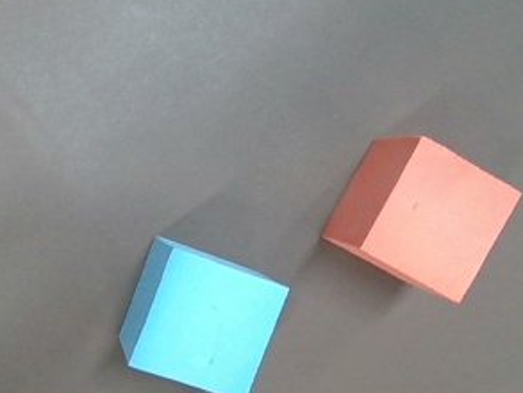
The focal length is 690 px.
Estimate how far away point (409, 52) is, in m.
0.38
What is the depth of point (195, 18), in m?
0.36
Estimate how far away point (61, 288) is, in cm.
37.2
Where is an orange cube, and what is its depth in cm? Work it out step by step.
Pixel: (423, 218)
Endpoints: (354, 175), (490, 253)
Size in the image = sqrt((490 - 354)^2 + (253 - 175)^2) = 157 px
Actual size ≈ 8.0 cm
Distance from the camera = focal length * actual size / size in the image = 690 * 8.0 / 157 = 35.2 cm
